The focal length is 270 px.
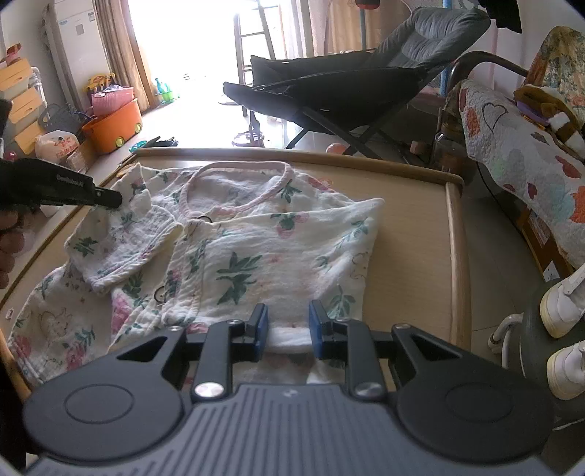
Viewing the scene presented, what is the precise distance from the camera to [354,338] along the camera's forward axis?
0.255 ft

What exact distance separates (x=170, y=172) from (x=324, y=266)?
8.93 inches

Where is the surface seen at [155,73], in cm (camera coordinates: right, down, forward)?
(-148.7, -193.0, 234.5)

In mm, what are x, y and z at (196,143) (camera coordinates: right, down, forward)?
(-556, -616, 1505)

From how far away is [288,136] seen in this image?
135.4 centimetres

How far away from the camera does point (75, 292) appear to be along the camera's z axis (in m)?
0.190

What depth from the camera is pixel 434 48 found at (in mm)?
559

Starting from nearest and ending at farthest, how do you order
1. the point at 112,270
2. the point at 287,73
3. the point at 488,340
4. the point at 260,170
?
the point at 112,270 → the point at 260,170 → the point at 488,340 → the point at 287,73

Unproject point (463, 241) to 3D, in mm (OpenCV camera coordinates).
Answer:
(141, -3, 188)

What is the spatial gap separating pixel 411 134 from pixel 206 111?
1.593 metres

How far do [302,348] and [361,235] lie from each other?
83 mm

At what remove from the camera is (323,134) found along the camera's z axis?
128.6 centimetres

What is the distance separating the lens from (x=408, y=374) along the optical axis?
0.062 metres

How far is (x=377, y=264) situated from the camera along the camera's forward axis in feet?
0.620

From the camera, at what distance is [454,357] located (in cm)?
6.1

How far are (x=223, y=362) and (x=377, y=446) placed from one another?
4.4 centimetres

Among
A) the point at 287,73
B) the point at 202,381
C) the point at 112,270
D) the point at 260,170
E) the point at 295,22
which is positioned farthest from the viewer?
the point at 295,22

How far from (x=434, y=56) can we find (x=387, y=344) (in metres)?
0.759

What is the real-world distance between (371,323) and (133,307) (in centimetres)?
16.3

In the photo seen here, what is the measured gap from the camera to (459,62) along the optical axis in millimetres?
743

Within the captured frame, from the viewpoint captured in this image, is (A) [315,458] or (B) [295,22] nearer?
(A) [315,458]

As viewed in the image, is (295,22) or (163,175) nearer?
(163,175)

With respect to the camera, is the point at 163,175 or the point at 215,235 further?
the point at 163,175
